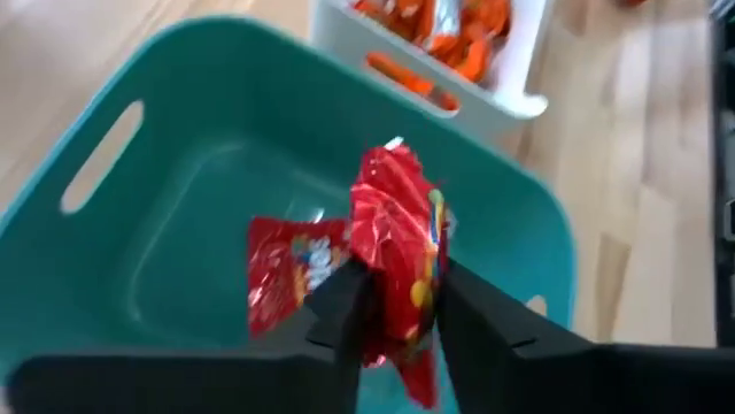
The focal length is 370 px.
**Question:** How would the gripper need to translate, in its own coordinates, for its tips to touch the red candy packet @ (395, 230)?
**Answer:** 0.004 m left, 0.019 m up and 0.011 m back in the hand's frame.

